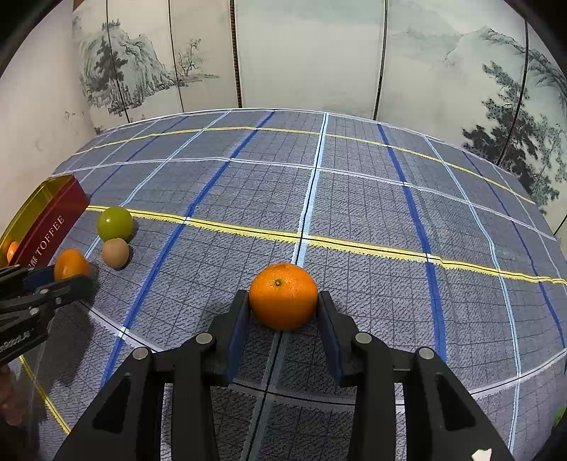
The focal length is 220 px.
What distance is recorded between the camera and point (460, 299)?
12.0 centimetres

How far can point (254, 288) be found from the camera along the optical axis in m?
0.11

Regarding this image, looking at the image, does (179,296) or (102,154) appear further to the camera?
(102,154)

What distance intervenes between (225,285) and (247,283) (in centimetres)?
1.5

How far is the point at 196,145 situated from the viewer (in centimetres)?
28.9

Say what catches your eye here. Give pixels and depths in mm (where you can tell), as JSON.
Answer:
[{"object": "mandarin", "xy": [282, 295], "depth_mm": 106}, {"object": "plain wall", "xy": [32, 117]}]

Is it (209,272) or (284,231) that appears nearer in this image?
(209,272)

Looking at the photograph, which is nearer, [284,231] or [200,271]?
[200,271]

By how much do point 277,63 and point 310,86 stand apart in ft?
0.46

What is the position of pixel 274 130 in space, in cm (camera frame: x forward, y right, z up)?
(31.1, -1.1, 17.2)

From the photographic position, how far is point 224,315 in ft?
0.31

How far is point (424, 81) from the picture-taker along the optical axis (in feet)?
1.42

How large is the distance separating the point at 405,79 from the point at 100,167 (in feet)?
2.78

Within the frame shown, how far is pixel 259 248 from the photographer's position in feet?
0.52

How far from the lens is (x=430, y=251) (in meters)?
0.15

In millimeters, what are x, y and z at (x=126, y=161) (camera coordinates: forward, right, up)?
(287, -266, 137)

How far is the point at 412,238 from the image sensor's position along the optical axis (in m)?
0.16

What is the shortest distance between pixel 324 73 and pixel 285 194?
0.63 meters
